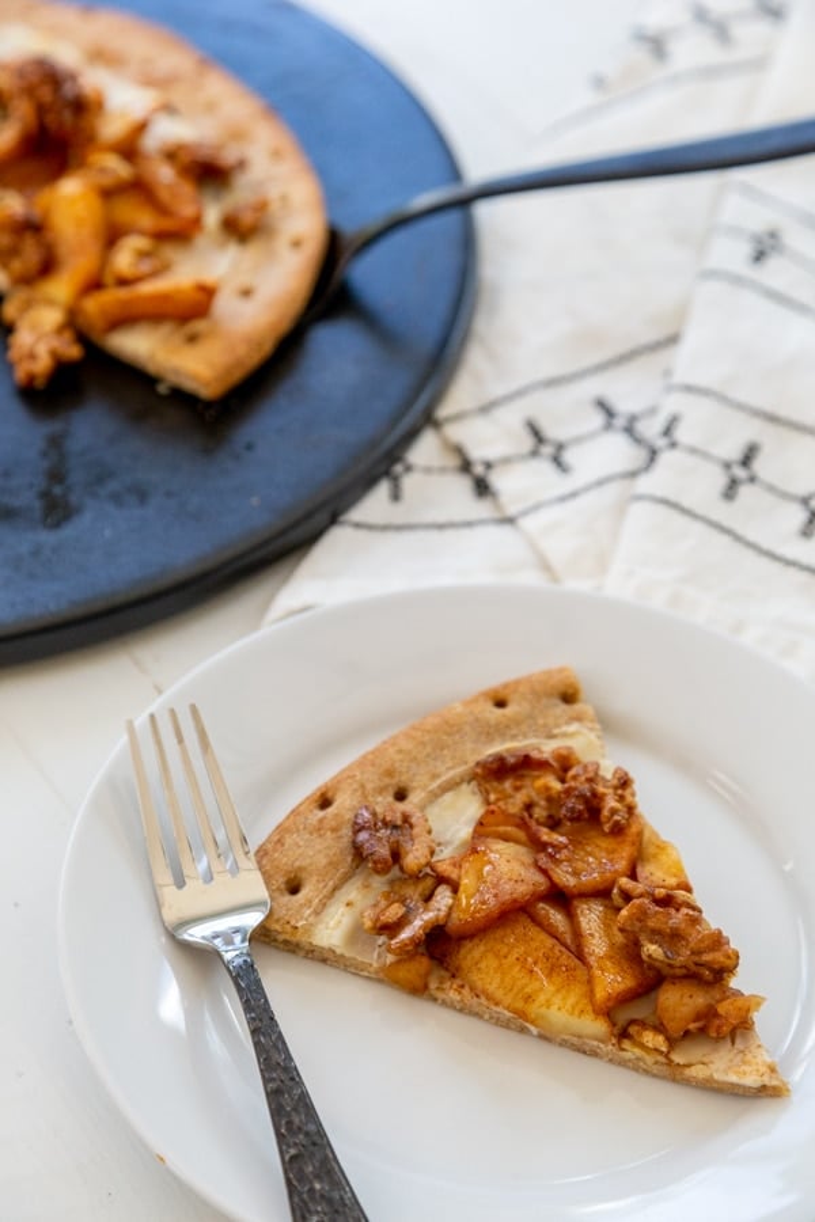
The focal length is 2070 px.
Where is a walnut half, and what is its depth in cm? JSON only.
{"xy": [393, 838], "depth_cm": 49.6}
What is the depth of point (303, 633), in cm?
53.8
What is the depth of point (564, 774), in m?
0.510
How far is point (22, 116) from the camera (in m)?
0.676
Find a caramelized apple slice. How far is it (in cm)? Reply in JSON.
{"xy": [526, 978], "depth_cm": 47.0}
